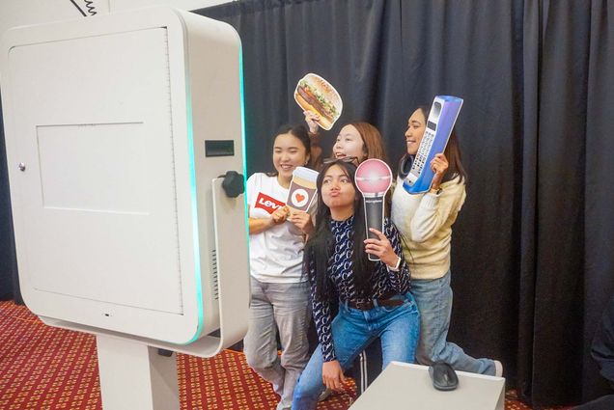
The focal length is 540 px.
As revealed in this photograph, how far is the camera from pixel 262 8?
116 inches

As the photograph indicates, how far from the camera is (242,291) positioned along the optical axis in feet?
3.32

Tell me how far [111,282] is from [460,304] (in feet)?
6.30

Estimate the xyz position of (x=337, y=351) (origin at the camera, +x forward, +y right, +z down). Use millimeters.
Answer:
(2020, 114, 549)

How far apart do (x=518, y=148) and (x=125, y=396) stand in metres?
1.93

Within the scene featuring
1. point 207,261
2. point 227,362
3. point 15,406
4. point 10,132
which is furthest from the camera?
point 227,362

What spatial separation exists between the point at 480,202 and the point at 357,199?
737mm

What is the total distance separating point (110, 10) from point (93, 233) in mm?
3228

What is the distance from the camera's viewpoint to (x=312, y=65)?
9.23 ft

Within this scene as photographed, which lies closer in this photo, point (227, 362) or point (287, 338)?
point (287, 338)

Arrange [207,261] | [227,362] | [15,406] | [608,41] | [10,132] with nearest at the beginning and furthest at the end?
[207,261] → [10,132] → [608,41] → [15,406] → [227,362]

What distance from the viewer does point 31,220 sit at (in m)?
1.09

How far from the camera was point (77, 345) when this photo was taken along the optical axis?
3.39 meters

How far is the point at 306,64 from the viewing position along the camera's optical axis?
282cm

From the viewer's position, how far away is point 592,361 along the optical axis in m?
2.28

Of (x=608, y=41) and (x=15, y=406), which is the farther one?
(x=15, y=406)

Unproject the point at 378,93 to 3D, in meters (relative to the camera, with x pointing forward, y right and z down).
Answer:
(2.66, 0.35, -0.55)

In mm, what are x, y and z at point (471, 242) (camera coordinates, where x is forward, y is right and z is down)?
(2475, 755, 173)

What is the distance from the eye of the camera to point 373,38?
257 centimetres

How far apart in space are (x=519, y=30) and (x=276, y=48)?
4.07 feet

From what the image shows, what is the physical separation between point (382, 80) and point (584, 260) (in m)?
1.22

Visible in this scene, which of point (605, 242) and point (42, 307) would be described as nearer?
point (42, 307)

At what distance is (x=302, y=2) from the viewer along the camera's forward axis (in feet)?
9.18
